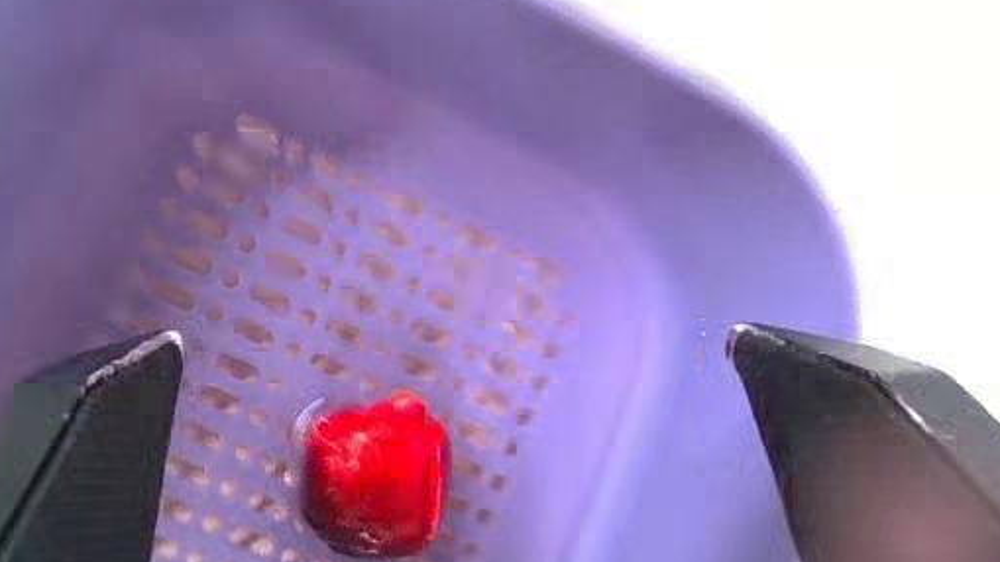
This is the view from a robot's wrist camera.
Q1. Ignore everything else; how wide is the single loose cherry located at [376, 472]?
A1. My estimate is 3.1 cm.

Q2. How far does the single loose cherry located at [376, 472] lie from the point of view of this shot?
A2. It's 15.0 cm away.

